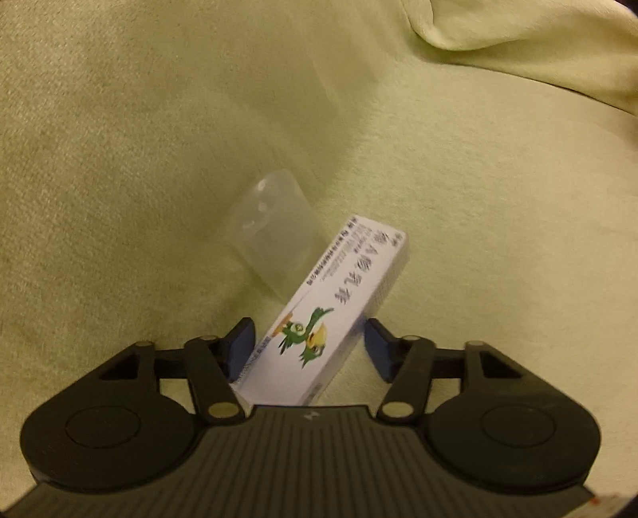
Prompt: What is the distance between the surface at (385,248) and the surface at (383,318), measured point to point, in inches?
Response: 1.5 inches

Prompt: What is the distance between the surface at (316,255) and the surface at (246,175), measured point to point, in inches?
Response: 2.5 inches

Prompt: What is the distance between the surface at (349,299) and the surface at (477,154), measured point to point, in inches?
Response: 6.8 inches

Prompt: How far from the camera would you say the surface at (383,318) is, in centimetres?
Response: 16.0 centimetres

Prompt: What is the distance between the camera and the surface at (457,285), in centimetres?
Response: 16.0 centimetres

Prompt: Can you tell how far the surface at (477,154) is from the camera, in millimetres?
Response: 212 millimetres

